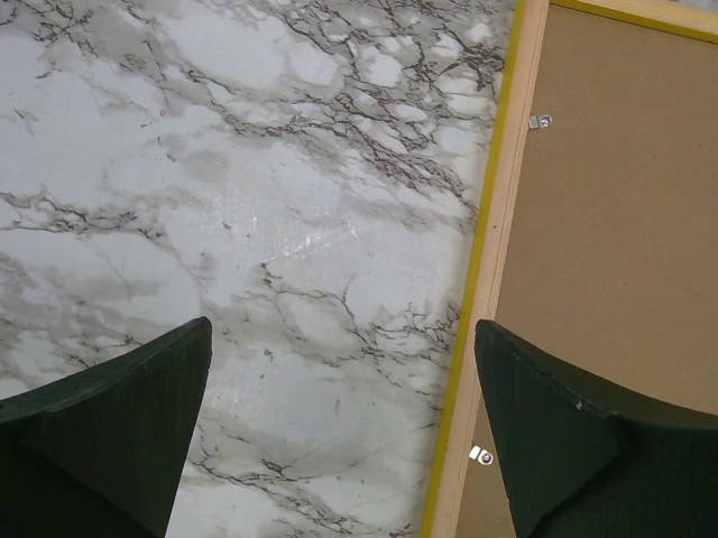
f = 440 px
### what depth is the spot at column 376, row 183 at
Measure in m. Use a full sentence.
The distance between the lens and the spot at column 376, row 183 is 0.278 m.

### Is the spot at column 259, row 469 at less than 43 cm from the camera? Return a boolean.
true

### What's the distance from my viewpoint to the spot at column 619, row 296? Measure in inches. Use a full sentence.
The camera sees the spot at column 619, row 296 at a depth of 10.9 in.

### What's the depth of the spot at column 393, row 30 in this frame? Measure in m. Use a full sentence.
The spot at column 393, row 30 has a depth from the camera of 0.282 m.

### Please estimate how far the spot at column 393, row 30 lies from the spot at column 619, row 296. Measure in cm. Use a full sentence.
A straight line from the spot at column 393, row 30 to the spot at column 619, row 296 would be 22.3 cm long.

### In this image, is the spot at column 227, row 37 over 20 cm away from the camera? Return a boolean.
true

